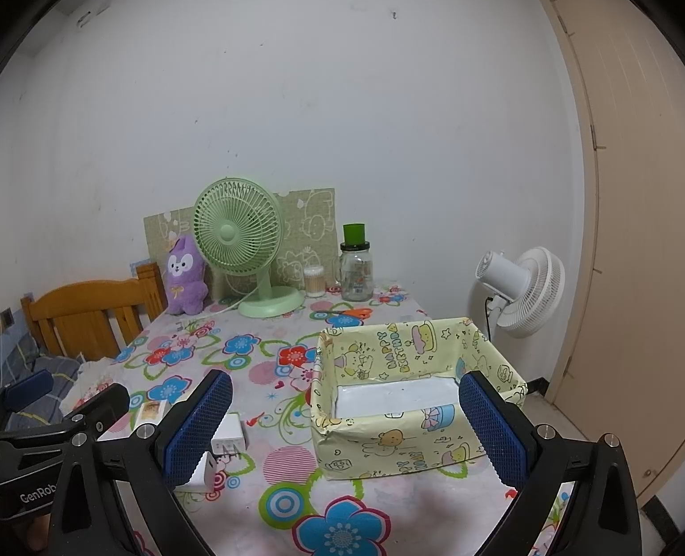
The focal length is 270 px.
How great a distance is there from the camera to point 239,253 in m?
0.535

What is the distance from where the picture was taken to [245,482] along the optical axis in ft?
0.693

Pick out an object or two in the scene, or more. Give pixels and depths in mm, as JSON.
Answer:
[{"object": "white floor fan", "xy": [519, 290], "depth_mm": 659}, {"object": "adapter", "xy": [228, 434], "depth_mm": 249}, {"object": "yellow cartoon-paper box", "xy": [391, 439], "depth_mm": 187}]

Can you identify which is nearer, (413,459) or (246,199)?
(413,459)

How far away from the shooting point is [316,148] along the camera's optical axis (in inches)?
27.05

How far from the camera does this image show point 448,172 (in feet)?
2.430

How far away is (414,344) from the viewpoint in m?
0.331

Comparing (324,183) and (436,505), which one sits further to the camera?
(324,183)

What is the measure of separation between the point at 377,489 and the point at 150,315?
0.820 metres

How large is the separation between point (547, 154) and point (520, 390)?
100.7 cm

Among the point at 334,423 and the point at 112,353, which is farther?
the point at 112,353

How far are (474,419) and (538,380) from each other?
4.713 ft

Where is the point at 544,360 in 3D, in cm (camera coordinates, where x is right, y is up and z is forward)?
(97.6, -38.4, 101.3)

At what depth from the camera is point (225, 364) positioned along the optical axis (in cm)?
43.3

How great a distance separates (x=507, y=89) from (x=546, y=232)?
1.822 ft

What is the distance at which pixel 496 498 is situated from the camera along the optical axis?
16.3cm

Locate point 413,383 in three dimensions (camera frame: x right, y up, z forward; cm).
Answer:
(9.8, -14.3, 34.6)

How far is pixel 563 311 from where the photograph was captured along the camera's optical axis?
931 millimetres
